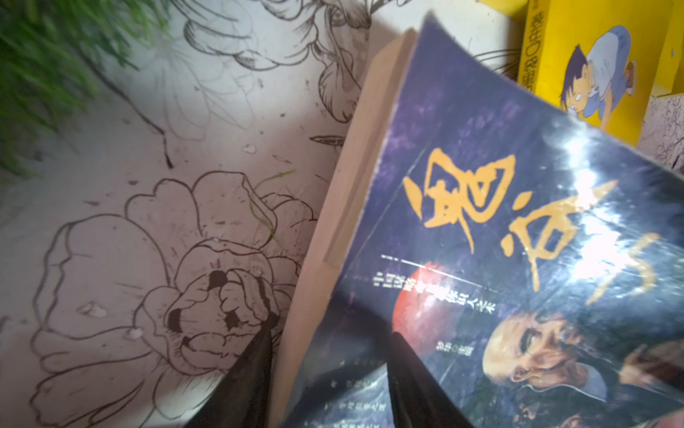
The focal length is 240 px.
> Up or down in the image to point at the yellow cartoon-boy book at column 592, row 46?
Should be up.
> Compute the distance along the gripper's forward axis from the finger tips to the dark portrait book at column 497, row 243. [centimeters]
1.5 cm from the fingertips.
> Using the camera on my hand, how far up or down is the dark portrait book at column 497, row 243 from where I point? [centimeters]
That's 3.6 cm up, gripper frame.
